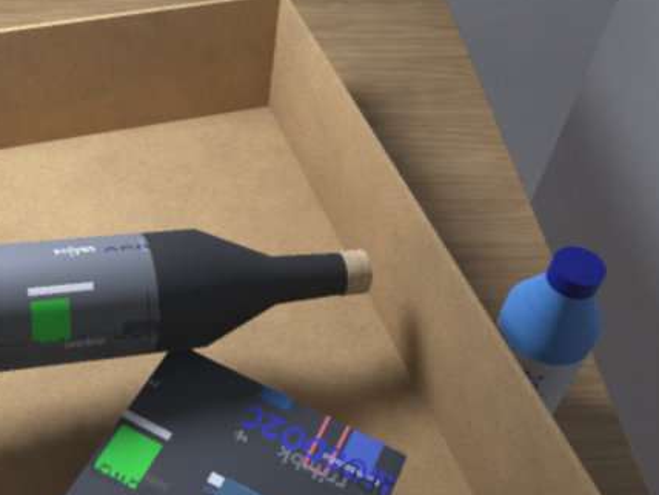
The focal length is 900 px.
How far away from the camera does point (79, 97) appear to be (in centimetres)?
75.2

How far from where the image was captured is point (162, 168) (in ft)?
2.518

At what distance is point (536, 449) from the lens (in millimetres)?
517

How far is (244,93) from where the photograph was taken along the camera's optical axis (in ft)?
2.692

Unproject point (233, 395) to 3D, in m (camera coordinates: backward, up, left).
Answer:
(-0.558, -0.092, 0.060)

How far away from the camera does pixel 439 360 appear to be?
60.8 cm

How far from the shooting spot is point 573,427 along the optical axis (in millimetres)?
650

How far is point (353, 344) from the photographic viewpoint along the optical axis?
0.667 meters

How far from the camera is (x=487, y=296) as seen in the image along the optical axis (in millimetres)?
722

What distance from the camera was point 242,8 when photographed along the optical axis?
75.4cm
